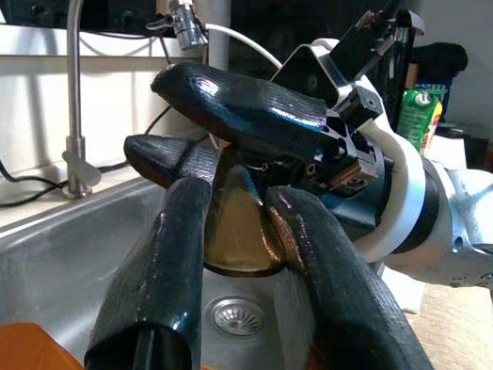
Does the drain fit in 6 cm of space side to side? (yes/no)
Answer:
No.
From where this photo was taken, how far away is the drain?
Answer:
~61 cm.
